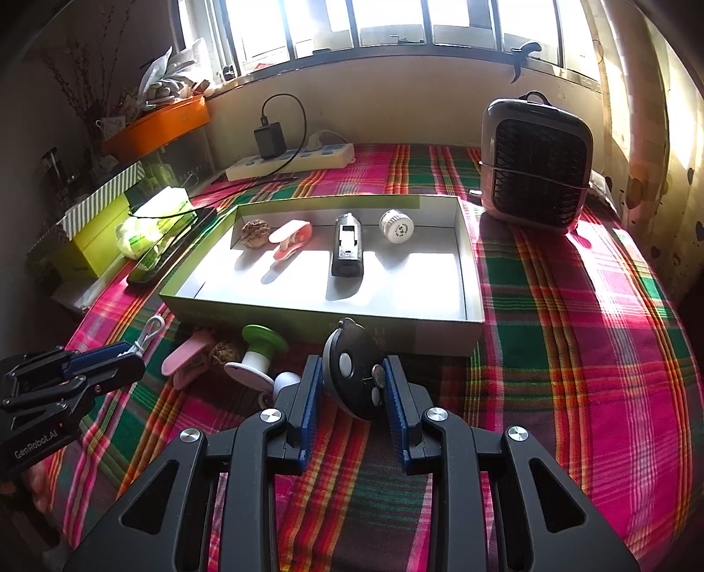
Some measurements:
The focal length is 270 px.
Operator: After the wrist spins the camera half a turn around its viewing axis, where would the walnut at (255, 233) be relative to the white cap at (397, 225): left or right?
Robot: Right
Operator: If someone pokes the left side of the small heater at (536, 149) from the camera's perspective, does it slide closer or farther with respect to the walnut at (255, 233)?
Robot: Farther
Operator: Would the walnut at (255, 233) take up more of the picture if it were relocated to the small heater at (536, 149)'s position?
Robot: Yes
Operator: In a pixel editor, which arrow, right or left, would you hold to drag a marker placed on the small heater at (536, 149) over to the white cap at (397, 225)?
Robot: Left
